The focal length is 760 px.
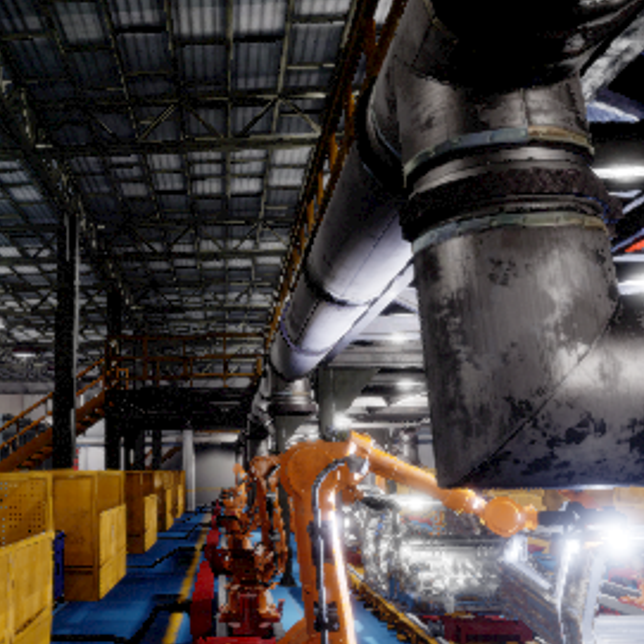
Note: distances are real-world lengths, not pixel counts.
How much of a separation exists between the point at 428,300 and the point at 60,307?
1560 centimetres

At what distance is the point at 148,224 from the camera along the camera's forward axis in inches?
831

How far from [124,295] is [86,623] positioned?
17488 mm

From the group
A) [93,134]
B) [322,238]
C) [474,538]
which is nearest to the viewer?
[322,238]

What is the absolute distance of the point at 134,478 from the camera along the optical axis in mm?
21748

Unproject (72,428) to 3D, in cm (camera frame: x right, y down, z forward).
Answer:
(-548, 232, 1609)

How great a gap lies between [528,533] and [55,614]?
8864 mm

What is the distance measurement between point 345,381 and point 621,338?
731cm

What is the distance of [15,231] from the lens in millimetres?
20704

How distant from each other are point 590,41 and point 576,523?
421 cm

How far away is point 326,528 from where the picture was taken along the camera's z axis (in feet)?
15.9

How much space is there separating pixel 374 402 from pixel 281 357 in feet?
25.1

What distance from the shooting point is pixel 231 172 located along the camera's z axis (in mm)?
18135

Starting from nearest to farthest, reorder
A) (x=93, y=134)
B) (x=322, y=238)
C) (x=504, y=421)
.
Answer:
(x=504, y=421) → (x=322, y=238) → (x=93, y=134)

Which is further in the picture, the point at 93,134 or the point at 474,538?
the point at 93,134

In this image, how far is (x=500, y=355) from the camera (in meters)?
2.00

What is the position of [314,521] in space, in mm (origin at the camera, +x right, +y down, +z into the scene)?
(-97, 1207, 4930)

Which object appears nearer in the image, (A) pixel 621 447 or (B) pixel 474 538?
(A) pixel 621 447

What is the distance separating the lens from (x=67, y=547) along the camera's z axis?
13.7 metres

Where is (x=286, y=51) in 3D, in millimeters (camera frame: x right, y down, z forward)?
(-653, -4638, 12747)

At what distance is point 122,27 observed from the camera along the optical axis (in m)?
11.5

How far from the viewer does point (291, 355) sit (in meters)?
7.21
